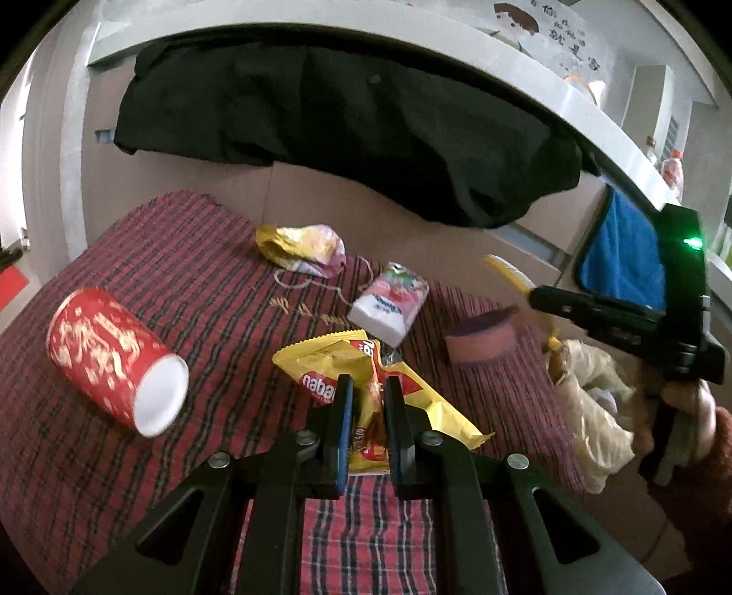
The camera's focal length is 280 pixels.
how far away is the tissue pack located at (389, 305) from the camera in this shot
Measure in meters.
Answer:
The camera sees the tissue pack located at (389, 305) at a depth of 0.266 metres.
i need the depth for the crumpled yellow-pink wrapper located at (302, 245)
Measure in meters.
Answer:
In camera coordinates, the crumpled yellow-pink wrapper located at (302, 245) has a depth of 0.299 metres.
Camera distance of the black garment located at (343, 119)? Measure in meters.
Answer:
The picture puts the black garment located at (343, 119) at a depth of 0.254 metres.
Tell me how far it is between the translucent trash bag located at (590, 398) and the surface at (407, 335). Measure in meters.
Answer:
The segment joining the translucent trash bag located at (590, 398) and the surface at (407, 335) has a length of 0.264 metres.
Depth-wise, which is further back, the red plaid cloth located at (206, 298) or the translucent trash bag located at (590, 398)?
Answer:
In terms of distance to the camera, between the red plaid cloth located at (206, 298) and the translucent trash bag located at (590, 398) the larger belongs to the translucent trash bag.
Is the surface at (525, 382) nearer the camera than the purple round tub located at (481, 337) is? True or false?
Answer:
false
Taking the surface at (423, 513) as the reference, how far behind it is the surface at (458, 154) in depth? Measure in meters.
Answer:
How much farther the surface at (458, 154) is than the surface at (423, 513) from the camera: 0.109 metres.
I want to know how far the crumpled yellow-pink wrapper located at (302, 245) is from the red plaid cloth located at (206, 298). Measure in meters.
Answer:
The segment joining the crumpled yellow-pink wrapper located at (302, 245) and the red plaid cloth located at (206, 298) has a length of 0.120 metres.
